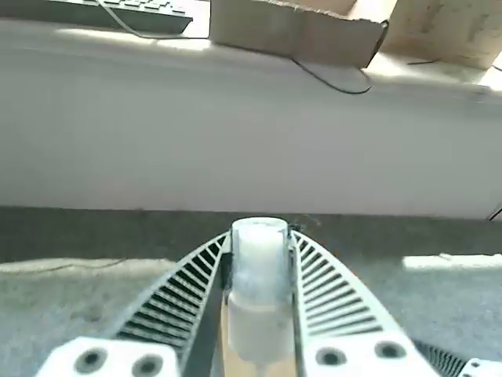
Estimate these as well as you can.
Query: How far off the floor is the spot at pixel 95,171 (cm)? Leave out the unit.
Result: 6.9
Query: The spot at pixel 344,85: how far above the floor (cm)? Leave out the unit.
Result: 25.4
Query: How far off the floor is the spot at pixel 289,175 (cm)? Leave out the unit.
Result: 7.9
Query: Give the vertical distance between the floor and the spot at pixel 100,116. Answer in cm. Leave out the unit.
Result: 15.5
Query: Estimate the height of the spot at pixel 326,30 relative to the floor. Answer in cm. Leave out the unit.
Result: 31.0
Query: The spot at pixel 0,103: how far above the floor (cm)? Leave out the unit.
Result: 16.4
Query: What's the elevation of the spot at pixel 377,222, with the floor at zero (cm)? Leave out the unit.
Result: 0.0
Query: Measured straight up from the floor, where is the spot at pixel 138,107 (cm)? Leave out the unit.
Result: 17.4
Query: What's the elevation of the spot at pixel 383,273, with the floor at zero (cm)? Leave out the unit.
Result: 0.0
